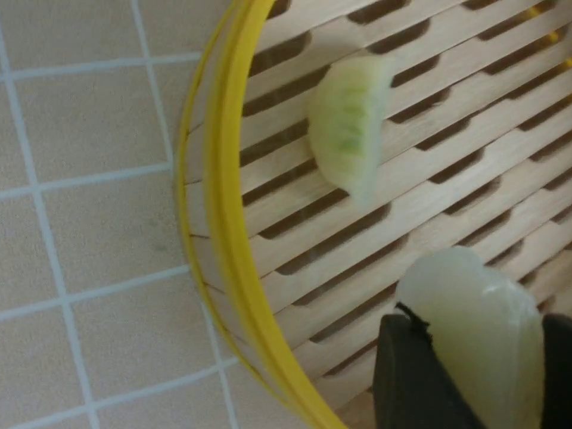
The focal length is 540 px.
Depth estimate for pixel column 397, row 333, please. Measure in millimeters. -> About 106 mm.
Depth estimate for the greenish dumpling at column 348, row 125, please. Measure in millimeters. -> About 217 mm.
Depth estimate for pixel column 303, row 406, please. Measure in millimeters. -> About 163 mm.
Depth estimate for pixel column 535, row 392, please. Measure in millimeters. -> About 108 mm.
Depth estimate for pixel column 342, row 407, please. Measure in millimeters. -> About 219 mm.
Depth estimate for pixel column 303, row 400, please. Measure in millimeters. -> About 161 mm.
